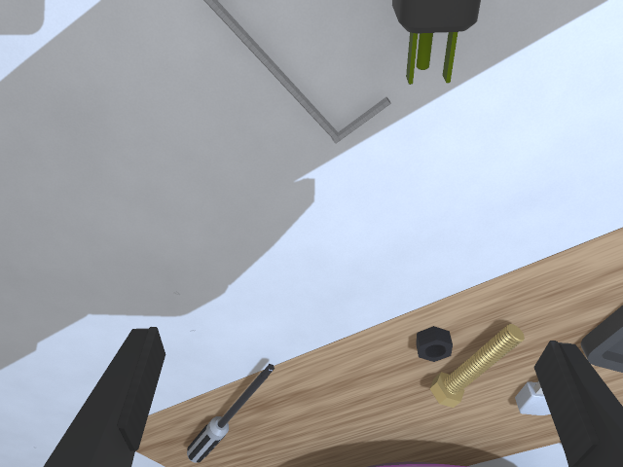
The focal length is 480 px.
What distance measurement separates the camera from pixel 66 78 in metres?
0.190

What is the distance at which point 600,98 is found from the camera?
193 mm

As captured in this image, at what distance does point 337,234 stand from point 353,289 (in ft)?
0.135

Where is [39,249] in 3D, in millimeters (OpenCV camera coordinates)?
(-141, 8, 250)

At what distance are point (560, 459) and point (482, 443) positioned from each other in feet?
0.249

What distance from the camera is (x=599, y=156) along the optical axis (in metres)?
0.211

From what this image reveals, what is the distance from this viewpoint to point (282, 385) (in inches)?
13.01

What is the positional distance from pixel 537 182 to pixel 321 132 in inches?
4.00

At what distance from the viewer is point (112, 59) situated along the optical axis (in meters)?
0.185

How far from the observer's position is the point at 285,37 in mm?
179

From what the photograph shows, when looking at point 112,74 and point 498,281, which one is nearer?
point 112,74

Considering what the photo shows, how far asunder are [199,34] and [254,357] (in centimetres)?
20.2

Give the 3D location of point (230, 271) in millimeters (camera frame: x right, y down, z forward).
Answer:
(-44, 21, 260)

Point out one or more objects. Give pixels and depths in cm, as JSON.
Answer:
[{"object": "bolt", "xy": [475, 366], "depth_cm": 29.1}, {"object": "hex key", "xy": [288, 83], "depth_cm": 18.7}, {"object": "screwdriver", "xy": [220, 423], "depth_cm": 34.5}, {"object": "nut", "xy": [431, 339], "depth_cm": 28.1}, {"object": "plug", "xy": [531, 400], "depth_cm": 31.9}]

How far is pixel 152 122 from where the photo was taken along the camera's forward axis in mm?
202

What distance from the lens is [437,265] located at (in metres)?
0.255

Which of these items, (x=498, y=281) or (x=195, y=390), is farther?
(x=195, y=390)
